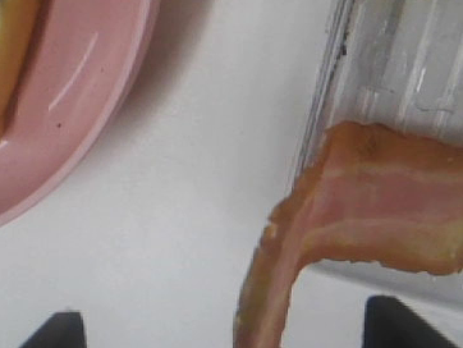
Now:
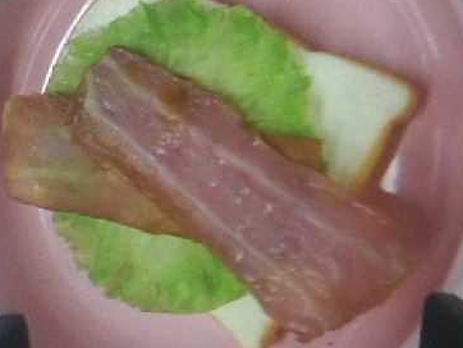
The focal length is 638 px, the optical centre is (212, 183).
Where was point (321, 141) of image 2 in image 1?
out of view
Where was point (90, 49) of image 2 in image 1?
out of view
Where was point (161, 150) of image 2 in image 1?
out of view
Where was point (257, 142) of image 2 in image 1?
out of view
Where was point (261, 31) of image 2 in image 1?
out of view
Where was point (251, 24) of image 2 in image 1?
out of view
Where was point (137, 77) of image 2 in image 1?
out of view
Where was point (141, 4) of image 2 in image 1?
out of view
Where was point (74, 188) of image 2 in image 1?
out of view
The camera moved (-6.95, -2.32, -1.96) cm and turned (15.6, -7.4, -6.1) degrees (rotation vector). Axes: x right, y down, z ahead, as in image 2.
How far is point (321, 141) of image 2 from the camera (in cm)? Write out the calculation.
In image 1: out of view, so can't triangulate
Estimated depth ≈ 21.8 cm
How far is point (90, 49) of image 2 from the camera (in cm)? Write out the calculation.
In image 1: out of view, so can't triangulate
Estimated depth ≈ 24.9 cm
